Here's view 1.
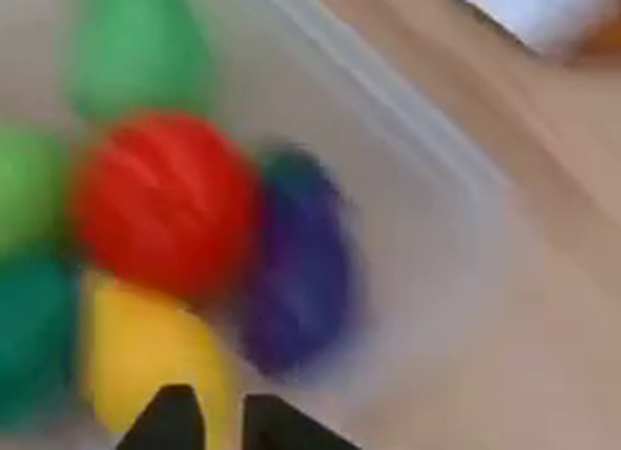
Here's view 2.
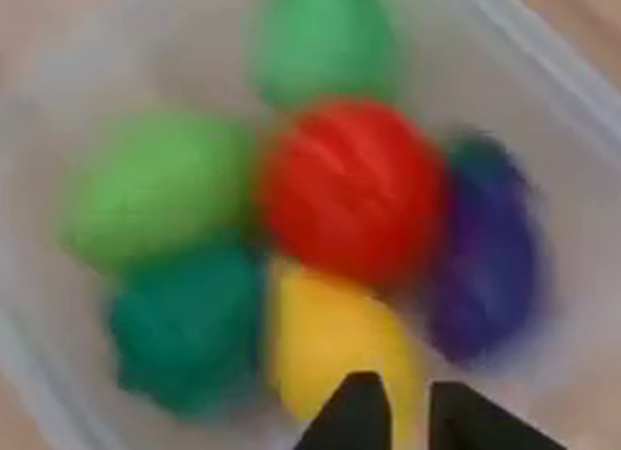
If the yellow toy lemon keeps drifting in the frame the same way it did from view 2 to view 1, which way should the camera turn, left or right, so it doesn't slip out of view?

Left

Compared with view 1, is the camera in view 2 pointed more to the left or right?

Left

